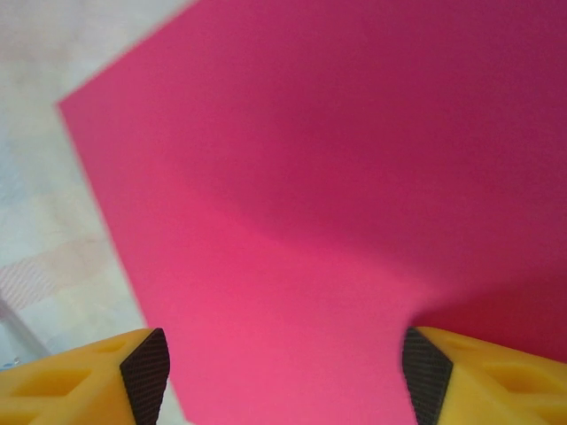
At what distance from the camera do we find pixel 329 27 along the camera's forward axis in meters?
0.076

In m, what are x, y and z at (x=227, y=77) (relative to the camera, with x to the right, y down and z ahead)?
(-0.015, -0.038, 0.097)

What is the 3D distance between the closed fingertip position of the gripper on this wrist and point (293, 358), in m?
0.036

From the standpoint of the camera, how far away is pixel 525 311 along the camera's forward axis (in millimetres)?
72

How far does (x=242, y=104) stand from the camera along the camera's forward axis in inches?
3.83

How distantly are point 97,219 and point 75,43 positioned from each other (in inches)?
3.35

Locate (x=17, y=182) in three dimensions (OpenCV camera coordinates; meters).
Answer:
(-0.182, -0.022, 0.240)

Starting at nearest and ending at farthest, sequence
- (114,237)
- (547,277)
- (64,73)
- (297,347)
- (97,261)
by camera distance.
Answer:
(547,277), (297,347), (64,73), (114,237), (97,261)

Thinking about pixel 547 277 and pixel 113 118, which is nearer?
pixel 547 277

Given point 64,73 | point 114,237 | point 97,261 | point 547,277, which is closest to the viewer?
point 547,277

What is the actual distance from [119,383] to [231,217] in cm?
6.1

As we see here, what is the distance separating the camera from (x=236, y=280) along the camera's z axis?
0.128m

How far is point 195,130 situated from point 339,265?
0.063 metres

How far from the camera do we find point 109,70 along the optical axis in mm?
129

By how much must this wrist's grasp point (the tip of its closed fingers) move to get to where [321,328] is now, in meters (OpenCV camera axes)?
(0.012, 0.001, 0.018)

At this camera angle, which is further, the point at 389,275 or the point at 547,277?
the point at 389,275

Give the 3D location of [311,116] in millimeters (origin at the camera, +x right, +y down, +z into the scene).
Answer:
(8, -24, 86)

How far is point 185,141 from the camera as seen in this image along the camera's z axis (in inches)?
4.63

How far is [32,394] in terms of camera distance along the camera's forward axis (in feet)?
0.210

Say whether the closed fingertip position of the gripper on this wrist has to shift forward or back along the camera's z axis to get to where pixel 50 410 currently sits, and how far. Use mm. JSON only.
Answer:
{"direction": "back", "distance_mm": 37}

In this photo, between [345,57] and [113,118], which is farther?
[113,118]

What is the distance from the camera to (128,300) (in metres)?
0.195

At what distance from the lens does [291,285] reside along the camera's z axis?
4.41 inches

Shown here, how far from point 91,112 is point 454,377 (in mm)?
159

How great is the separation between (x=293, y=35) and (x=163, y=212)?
89mm

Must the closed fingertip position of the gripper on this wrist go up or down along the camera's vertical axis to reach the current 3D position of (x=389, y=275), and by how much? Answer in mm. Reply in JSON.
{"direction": "up", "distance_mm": 19}

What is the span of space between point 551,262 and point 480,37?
44mm
